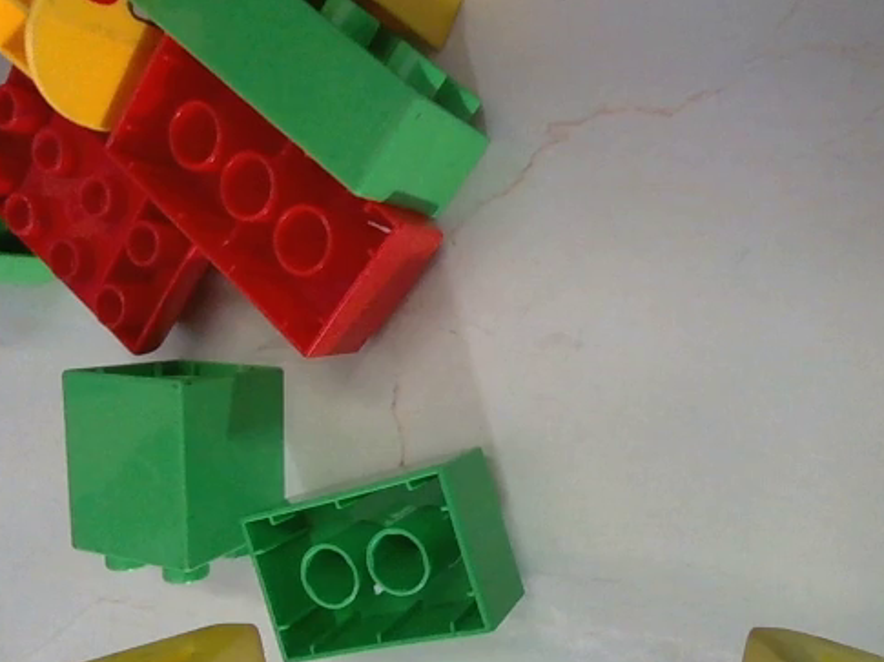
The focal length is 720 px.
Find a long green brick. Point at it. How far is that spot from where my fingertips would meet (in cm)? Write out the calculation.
Where the fingertips would meet: at (504, 661), depth ~ 9.4 cm
Long green brick: at (370, 108), depth ~ 11.4 cm
Forward = object depth - fingertip depth = 11.4 - 9.4 = 2.0 cm
Right of the fingertips ~ -2.1 cm
Down from the fingertips ~ -8.1 cm
Straight-line distance = sqrt(forward**2 + right**2 + down**2) = sqrt(2.0**2 + (-2.1)**2 + (-8.1)**2) = 8.6 cm
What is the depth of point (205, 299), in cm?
16.9
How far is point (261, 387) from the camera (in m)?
0.16
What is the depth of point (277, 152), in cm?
13.4
